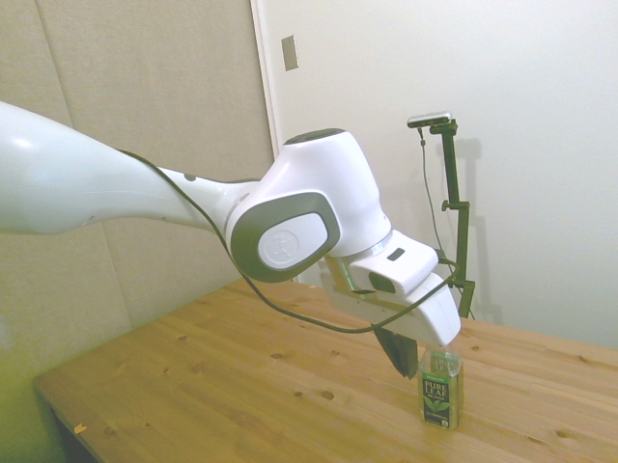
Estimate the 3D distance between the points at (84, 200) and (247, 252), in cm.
15.0
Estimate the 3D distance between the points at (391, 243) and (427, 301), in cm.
7.3
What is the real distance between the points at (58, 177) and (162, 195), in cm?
12.9
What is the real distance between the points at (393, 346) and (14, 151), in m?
0.450
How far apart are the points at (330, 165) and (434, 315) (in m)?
0.183
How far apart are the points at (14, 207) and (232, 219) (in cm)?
17.1
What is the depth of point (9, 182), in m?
0.280
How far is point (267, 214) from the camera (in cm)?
35.0
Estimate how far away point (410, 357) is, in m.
0.481
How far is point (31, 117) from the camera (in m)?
0.302
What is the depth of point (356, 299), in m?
0.480
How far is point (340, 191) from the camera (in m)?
0.375
